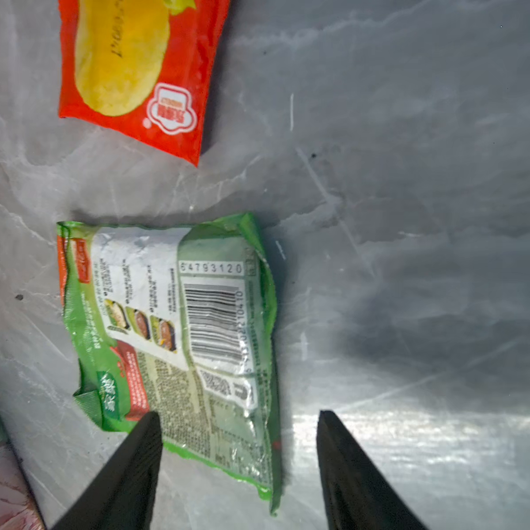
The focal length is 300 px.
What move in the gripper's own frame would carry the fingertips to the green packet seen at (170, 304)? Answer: 32 mm to the left / 11 mm up / 49 mm forward
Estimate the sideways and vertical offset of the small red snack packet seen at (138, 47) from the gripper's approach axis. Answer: 42 mm to the left / 106 mm up
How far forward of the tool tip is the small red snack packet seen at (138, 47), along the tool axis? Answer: approx. 80 mm
